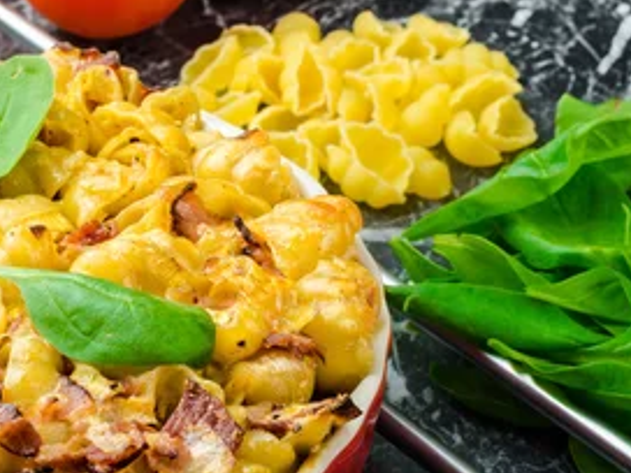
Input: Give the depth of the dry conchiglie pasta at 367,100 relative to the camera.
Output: Along the camera's viewing axis, the dry conchiglie pasta at 367,100 is 103.5 centimeters out.
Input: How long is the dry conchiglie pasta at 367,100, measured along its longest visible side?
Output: The real-world length of the dry conchiglie pasta at 367,100 comes to approximately 12.6 centimeters.
